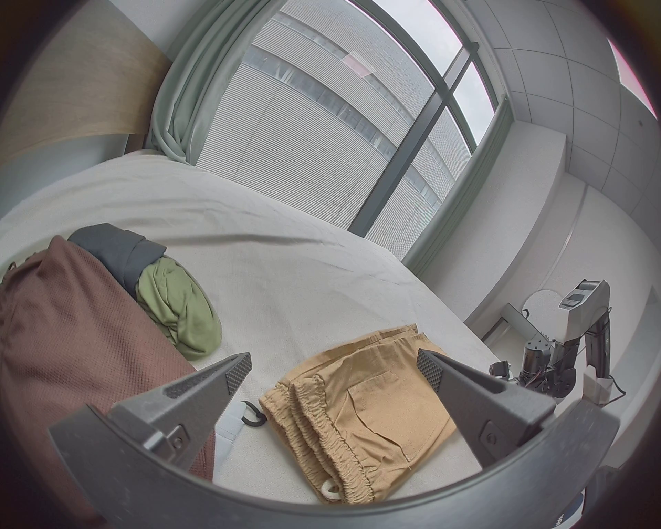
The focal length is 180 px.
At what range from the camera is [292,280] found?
38.8 centimetres

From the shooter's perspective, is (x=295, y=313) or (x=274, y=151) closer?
(x=295, y=313)

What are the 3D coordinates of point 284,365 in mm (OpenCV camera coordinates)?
(-61, 134, 215)

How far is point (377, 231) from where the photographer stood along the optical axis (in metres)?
1.608

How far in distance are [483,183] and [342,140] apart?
1.851 metres

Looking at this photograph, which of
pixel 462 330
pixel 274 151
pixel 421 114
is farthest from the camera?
pixel 421 114

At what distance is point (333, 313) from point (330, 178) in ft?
3.667

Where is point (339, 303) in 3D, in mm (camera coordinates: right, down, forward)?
(23, 92, 415)

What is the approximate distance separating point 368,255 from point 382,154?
0.902 meters

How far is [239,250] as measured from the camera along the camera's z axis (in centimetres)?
36.9

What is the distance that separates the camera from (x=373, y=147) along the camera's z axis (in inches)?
47.36

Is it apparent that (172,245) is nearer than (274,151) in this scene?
Yes

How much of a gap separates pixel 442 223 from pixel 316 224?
1457 millimetres

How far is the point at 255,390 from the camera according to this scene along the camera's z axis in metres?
0.167

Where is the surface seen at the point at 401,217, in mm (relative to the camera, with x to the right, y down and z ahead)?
(689, -457, 1617)

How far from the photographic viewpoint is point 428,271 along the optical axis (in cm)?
200.7

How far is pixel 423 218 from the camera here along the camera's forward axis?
1742 millimetres

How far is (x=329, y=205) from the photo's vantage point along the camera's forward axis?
134.2 centimetres

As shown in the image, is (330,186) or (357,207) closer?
(330,186)

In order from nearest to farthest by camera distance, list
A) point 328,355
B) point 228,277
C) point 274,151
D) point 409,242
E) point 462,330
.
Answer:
1. point 328,355
2. point 228,277
3. point 462,330
4. point 274,151
5. point 409,242

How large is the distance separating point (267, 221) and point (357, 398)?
576 millimetres

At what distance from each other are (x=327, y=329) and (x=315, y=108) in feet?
4.026

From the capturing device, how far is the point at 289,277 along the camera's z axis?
15.45 inches
